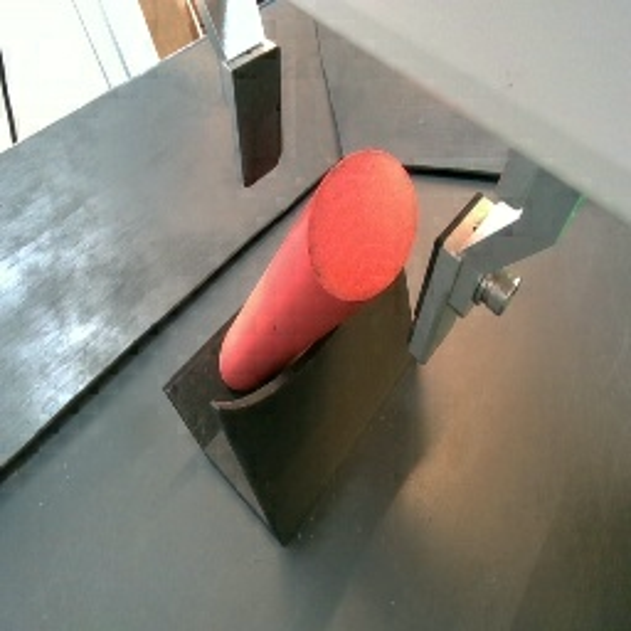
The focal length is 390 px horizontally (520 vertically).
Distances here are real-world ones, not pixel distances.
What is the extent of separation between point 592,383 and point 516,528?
0.248 ft

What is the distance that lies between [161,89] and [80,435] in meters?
0.30

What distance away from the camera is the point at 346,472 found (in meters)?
0.21

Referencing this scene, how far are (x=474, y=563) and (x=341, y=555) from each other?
0.06 m

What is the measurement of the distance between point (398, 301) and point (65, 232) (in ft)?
1.05

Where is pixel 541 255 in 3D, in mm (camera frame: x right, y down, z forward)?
(160, -33, 263)

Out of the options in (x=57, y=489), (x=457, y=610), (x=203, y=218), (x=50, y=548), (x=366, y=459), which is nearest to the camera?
(x=457, y=610)

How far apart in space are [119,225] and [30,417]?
0.15 m

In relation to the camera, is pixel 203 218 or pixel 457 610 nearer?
pixel 457 610

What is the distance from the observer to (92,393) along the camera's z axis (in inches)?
13.40

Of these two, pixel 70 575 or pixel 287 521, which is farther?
pixel 70 575

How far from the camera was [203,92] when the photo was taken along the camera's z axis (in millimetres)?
452

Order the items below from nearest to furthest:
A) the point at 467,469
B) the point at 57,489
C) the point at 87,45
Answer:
1. the point at 467,469
2. the point at 57,489
3. the point at 87,45

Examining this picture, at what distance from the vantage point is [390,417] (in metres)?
0.22

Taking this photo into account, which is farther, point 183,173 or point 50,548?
point 183,173

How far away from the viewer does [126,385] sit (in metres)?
0.33

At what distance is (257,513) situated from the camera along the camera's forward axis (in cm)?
20.5

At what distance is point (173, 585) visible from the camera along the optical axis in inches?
7.77

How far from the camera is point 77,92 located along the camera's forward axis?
1.576ft

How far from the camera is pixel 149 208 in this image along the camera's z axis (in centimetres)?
39.2

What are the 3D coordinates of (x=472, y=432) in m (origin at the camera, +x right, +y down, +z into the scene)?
(0.084, 0.044, 0.197)

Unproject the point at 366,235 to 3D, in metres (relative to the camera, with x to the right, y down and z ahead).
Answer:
(0.020, -0.021, 0.131)

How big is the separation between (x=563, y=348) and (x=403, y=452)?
99mm
